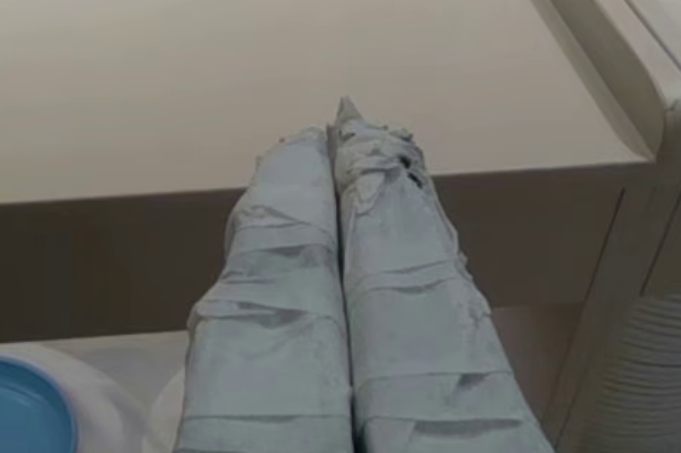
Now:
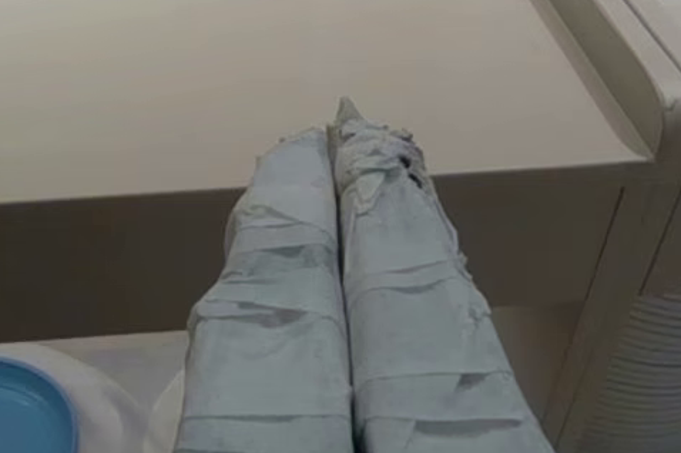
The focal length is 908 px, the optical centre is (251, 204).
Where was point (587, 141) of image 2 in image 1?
[587, 142]
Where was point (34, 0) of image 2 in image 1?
out of view
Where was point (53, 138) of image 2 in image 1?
[51, 138]
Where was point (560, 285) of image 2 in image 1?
[560, 285]
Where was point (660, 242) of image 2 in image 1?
[660, 243]
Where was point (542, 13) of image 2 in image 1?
[542, 12]
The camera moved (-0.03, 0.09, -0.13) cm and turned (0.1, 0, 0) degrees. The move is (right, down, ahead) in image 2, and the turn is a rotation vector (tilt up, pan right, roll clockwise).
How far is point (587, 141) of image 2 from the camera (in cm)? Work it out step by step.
In image 1: (587, 142)
Lens distortion: small
Corrected for the turn = (587, 142) rotated by (-0.1, 0, 0) degrees = (587, 144)
Parallax in y = 144 - 141 = 3 px, too small to triangulate
Depth: about 39.7 cm
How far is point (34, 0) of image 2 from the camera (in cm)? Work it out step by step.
In image 1: out of view, so can't triangulate
Depth: about 49.3 cm
